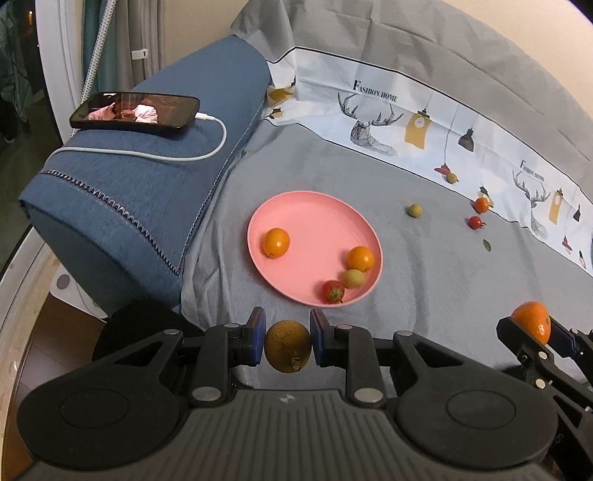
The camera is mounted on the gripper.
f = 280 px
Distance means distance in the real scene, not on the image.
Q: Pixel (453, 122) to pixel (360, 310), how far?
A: About 63.9 cm
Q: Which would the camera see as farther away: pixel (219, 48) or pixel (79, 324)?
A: Pixel (79, 324)
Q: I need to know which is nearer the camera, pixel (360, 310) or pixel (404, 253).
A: Pixel (360, 310)
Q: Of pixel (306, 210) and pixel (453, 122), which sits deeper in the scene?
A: Pixel (453, 122)
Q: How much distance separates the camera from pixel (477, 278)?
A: About 44.0 cm
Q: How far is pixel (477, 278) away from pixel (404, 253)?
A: About 17.5 cm
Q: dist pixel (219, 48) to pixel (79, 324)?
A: About 85.1 cm
